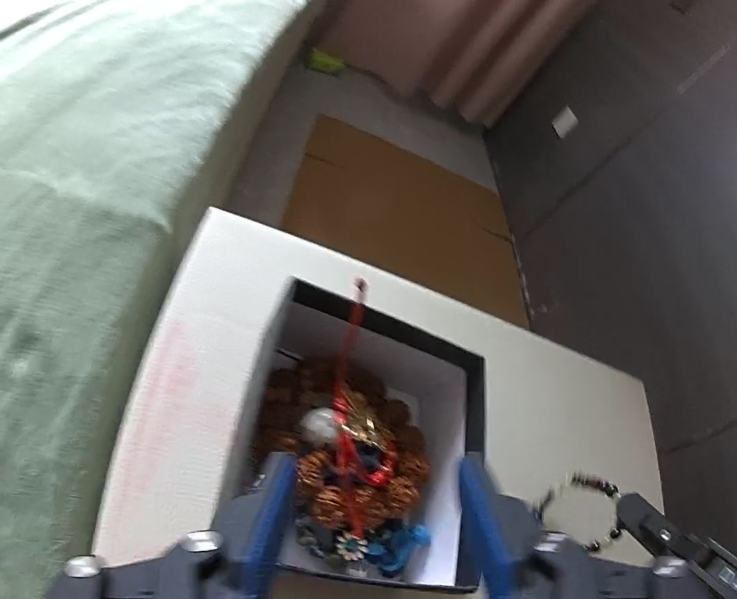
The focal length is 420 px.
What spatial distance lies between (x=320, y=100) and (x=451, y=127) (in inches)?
21.44

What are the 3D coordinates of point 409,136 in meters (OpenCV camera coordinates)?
(0.133, -0.545, 1.316)

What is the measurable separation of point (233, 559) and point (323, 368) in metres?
0.133

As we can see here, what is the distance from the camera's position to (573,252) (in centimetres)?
96.9

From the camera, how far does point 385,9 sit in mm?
1163

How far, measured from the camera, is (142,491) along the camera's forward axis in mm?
147

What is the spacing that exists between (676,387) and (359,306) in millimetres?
716

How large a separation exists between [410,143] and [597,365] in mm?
1104

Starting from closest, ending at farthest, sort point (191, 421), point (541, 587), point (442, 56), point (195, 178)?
point (541, 587) < point (191, 421) < point (195, 178) < point (442, 56)

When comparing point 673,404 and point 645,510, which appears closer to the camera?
point 645,510

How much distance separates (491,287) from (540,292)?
0.444 ft

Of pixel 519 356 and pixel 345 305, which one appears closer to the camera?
pixel 345 305

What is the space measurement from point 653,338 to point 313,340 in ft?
2.498

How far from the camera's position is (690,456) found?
0.520 meters

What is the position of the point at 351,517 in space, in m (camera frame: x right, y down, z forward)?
(-0.007, 0.088, 0.152)

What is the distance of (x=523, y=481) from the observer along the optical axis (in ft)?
0.795

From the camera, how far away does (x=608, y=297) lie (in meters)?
0.822

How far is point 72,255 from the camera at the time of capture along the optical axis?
0.189 metres

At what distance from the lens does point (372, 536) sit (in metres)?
0.166

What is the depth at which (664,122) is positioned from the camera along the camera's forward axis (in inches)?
29.78

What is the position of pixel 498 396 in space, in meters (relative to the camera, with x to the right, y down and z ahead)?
(0.089, 0.065, 0.271)

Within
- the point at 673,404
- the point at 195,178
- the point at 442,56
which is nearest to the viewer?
the point at 195,178
